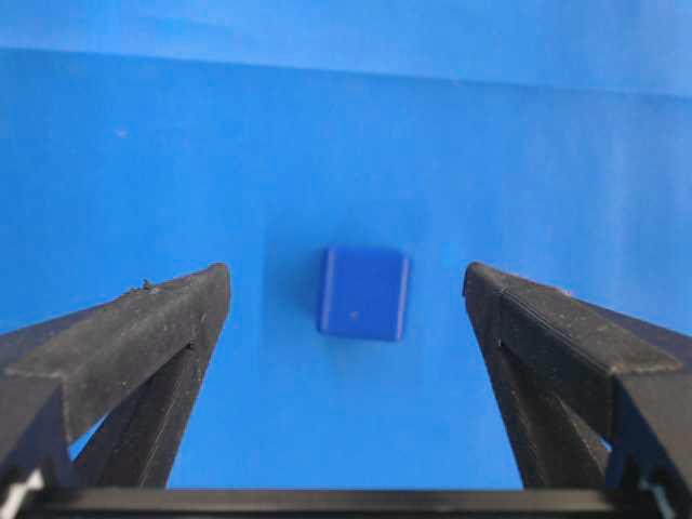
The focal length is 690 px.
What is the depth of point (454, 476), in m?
0.349
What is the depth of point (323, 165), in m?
0.344
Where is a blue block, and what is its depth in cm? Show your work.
Position in the image: (364, 293)
Edges: (359, 338), (367, 246)
Size in the image = √((367 − 359)² + (338 − 246)²) = 92 px
True size ≈ 4.1 cm
Distance = focal length × true size ÷ size in the image = 690 × 4.1 ÷ 92 = 30.7 cm
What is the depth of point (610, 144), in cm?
34.7
